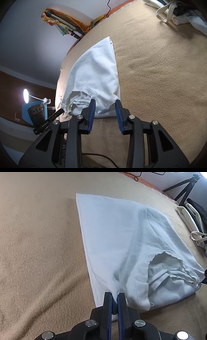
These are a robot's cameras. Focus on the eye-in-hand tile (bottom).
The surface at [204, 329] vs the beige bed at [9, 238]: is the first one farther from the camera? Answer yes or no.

Yes.

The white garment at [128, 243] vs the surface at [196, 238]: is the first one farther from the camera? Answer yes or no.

No.

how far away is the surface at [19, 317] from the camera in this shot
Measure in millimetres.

About 102 mm.

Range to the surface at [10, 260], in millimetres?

Close to 125 mm.

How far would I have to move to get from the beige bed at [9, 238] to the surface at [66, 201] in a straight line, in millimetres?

Somewhere around 115 mm.

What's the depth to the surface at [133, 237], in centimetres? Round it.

19 cm from the camera.

